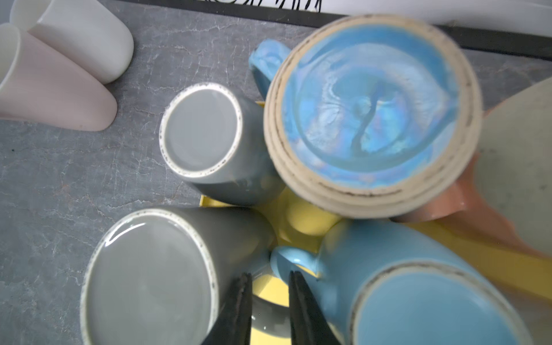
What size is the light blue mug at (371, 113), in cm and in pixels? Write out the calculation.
Real size: about 7.8 cm
Edges: (348, 17), (397, 215)
Size in pixels = sqrt((397 - 348)^2 + (215 - 17)^2) = 204 px
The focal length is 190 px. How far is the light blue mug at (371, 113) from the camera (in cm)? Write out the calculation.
Distance from the camera = focal length * real size / size in pixels = 190 * 7.8 / 204 = 7.3 cm
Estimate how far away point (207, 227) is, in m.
0.094
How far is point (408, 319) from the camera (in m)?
0.069
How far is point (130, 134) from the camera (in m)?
0.263
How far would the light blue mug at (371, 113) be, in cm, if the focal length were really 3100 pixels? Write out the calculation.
Distance from the camera = focal length * real size / size in pixels = 3100 * 7.8 / 204 = 118.5 cm
